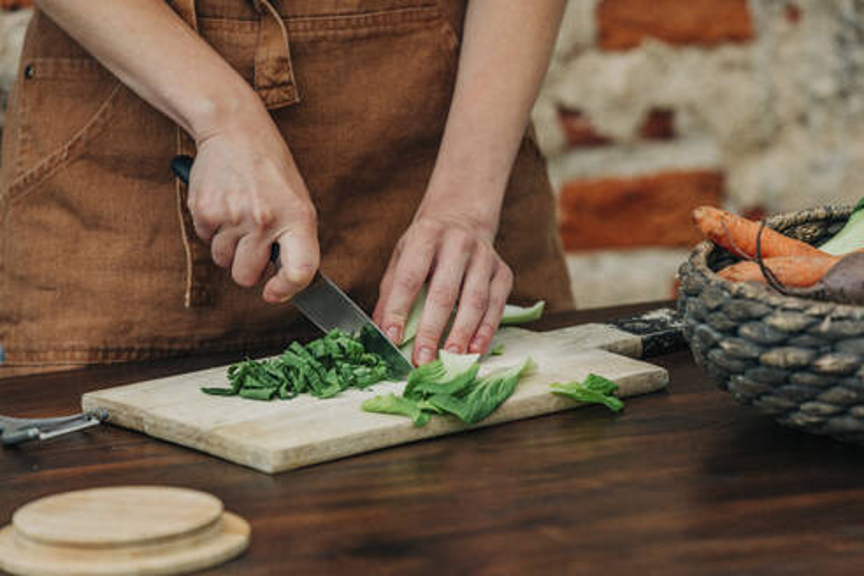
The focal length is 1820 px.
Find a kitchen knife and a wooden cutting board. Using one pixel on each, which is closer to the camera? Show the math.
Kitchen knife: at (329, 304), depth ≈ 155.3 cm
Wooden cutting board: at (346, 420), depth ≈ 134.3 cm
Depths: 134.3 < 155.3
Closer: wooden cutting board
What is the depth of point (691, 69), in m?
2.136
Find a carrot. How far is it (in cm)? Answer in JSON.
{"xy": [747, 236], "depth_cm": 137.6}
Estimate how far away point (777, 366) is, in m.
1.214
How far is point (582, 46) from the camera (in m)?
2.111
